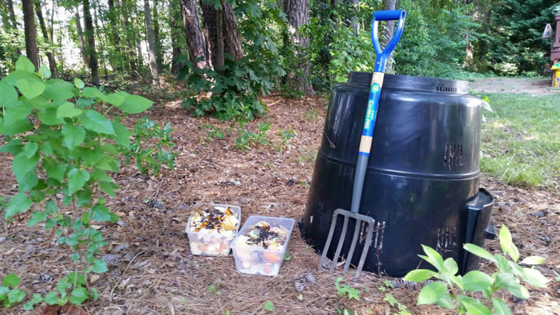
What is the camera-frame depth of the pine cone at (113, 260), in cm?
188.4
